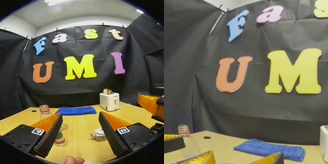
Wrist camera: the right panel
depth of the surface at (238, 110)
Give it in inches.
37.1
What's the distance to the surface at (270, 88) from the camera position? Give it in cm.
85.3
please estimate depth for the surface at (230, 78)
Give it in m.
1.079
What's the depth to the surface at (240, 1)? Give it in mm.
1563
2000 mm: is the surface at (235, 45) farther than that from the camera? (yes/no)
No.
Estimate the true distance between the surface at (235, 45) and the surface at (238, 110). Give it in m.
0.613
